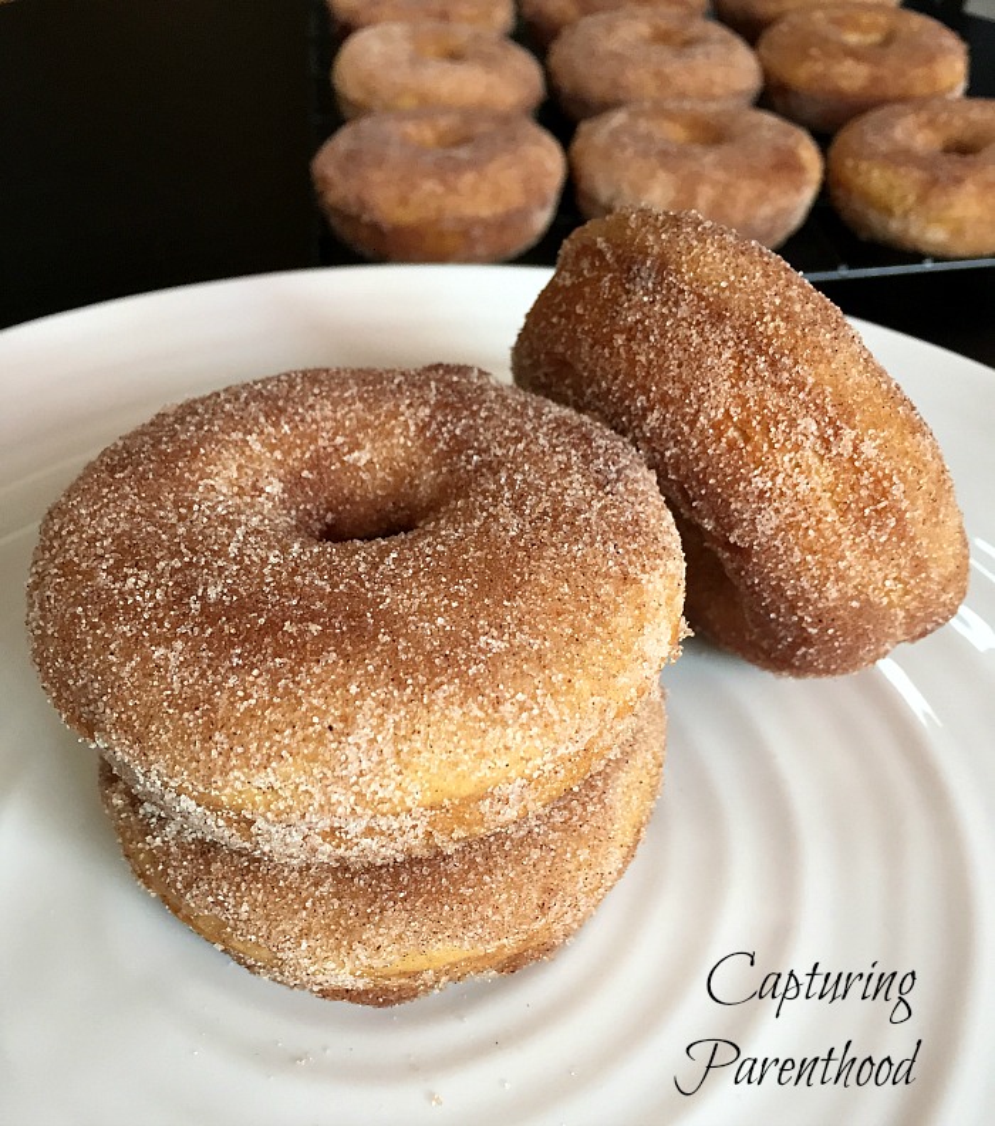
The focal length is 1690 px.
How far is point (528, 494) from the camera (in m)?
0.198
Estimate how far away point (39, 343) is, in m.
0.277
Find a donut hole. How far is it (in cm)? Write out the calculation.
Pixel: (367, 525)
Endpoints: (310, 532), (424, 518)
Size in the image = √((424 - 310)² + (532 - 518)²) = 115 px
Real size ≈ 1.4 cm
Depth = focal length · real size / size in the image = 1690 · 1.4 / 115 = 20.6 cm
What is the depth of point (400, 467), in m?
0.212
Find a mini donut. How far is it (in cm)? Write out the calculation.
Pixel: (358, 610)
Endpoints: (34, 633), (677, 582)
Size in the image = √((677 - 34)² + (633 - 582)²) = 645 px
Real size ≈ 7.1 cm
Depth = focal length · real size / size in the image = 1690 · 7.1 / 645 = 18.6 cm
